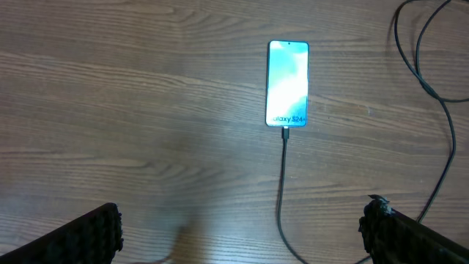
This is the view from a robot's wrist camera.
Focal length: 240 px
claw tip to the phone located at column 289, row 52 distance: 400 millimetres.
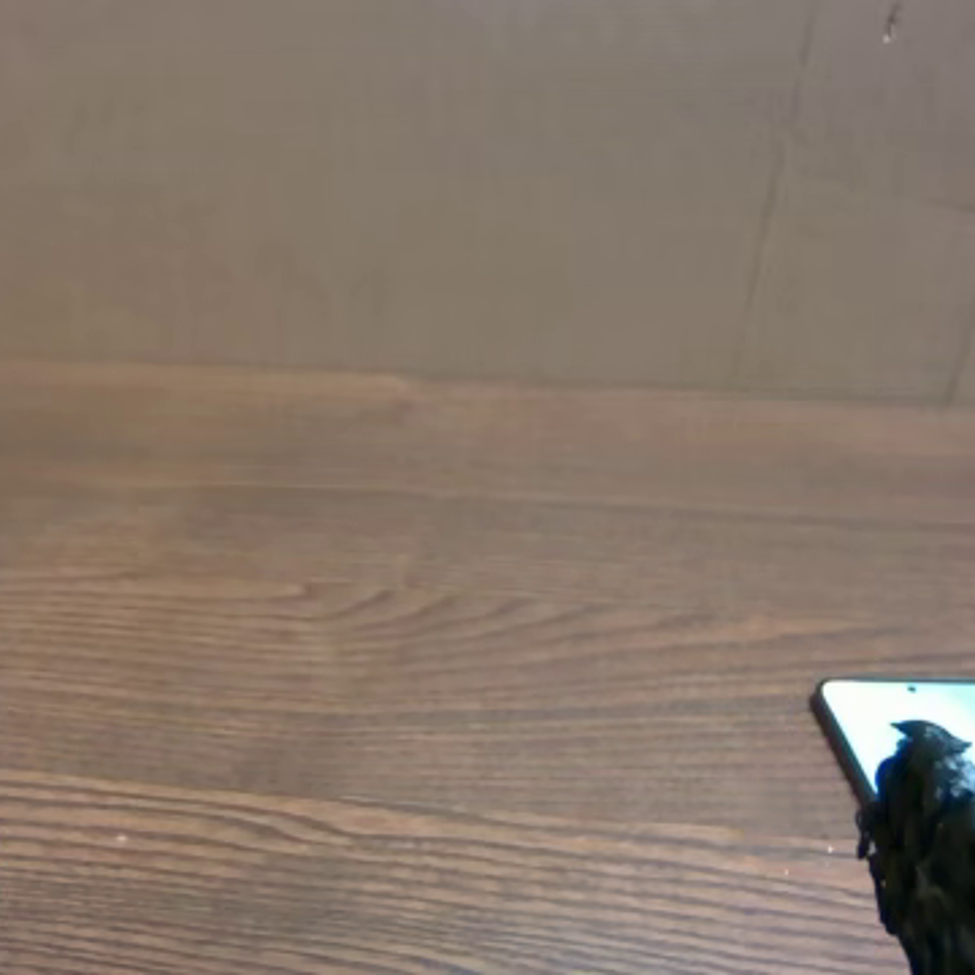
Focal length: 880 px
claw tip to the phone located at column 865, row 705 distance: 299 millimetres.
